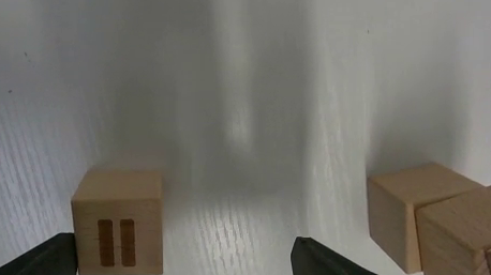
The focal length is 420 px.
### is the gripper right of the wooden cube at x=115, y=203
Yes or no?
yes

